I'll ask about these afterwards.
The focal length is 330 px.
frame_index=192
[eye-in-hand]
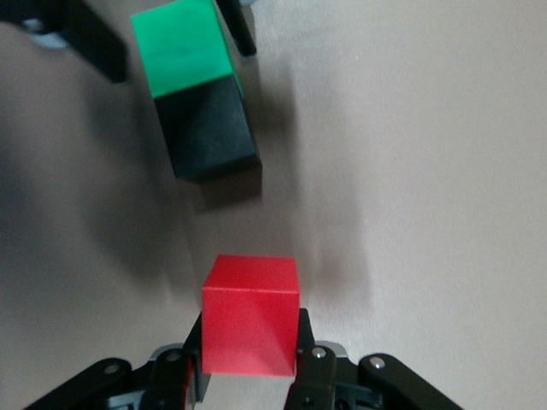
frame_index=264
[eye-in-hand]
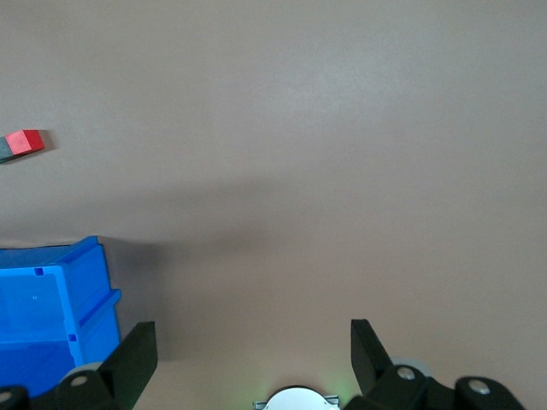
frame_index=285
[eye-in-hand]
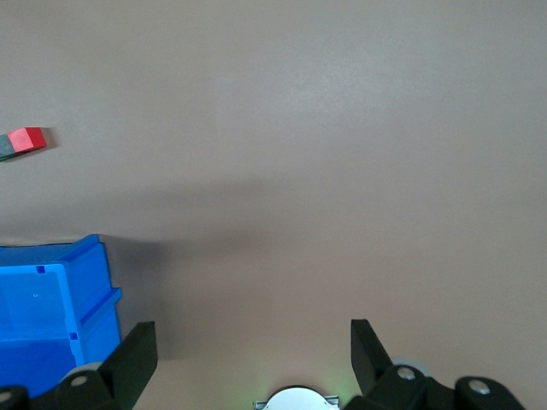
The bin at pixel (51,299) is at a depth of 672 mm.
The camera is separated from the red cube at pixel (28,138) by 560 mm.
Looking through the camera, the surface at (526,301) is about 648 mm away.
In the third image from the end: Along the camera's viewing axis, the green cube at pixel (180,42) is 130 mm out.
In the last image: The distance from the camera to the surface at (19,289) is 669 mm.
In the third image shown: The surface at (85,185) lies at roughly 622 mm from the camera.
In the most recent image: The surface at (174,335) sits 691 mm from the camera.
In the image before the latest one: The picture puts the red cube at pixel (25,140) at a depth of 561 mm.
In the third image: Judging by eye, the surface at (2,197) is 633 mm from the camera.
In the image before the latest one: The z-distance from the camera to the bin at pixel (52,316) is 682 mm.
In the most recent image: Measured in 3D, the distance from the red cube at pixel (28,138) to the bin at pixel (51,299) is 329 mm.
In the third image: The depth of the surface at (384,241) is 629 mm.
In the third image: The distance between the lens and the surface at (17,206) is 635 mm.
